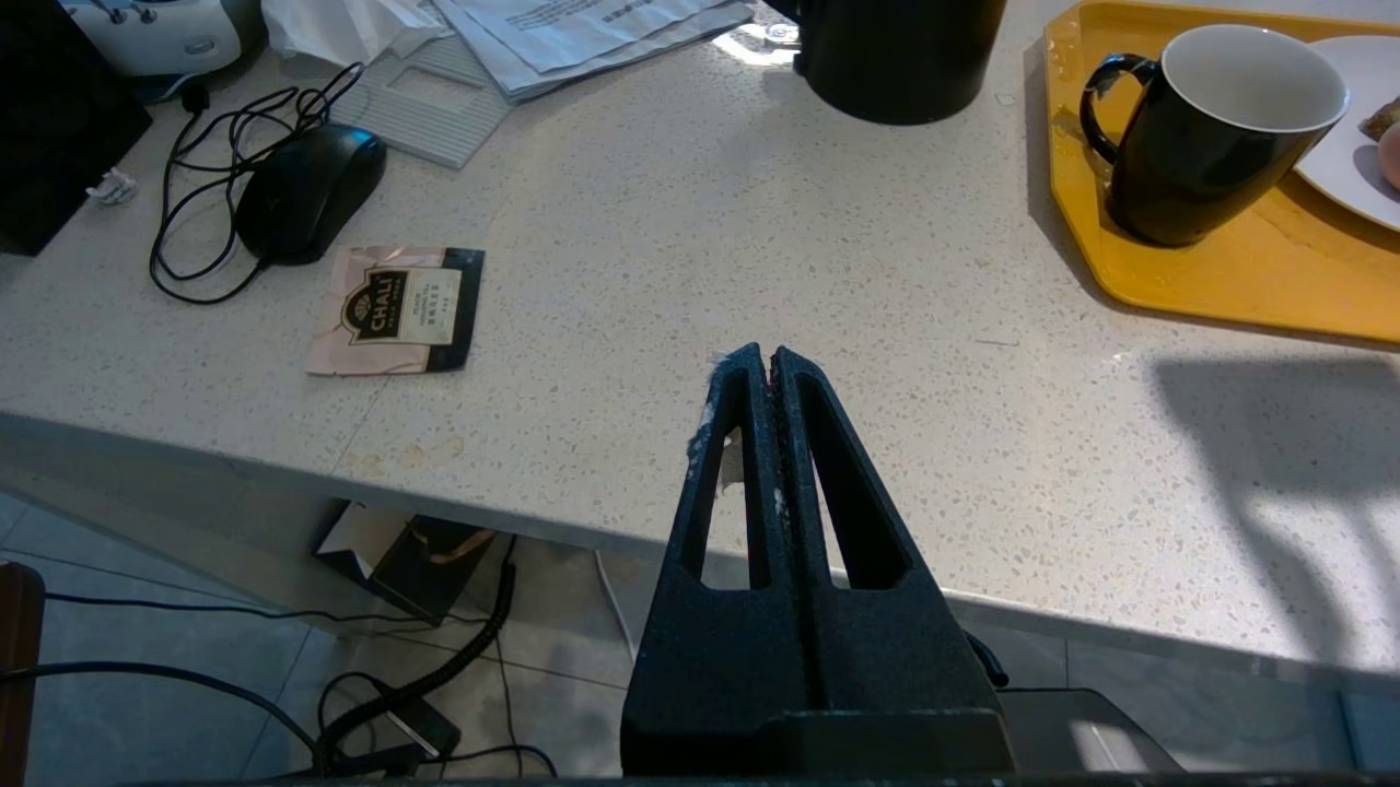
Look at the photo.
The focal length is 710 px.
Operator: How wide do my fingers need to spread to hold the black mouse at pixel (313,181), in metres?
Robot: I'd put it at 0.068 m.
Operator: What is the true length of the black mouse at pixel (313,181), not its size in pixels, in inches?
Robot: Best guess, 4.4 in.
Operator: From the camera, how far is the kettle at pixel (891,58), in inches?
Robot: The depth is 18.4 in.
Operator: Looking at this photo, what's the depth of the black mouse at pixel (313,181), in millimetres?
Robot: It's 452 mm away.
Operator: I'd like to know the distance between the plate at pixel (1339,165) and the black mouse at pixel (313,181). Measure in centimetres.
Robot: I get 66.4 cm.
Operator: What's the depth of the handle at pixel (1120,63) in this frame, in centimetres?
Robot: I'd say 40.4 cm.
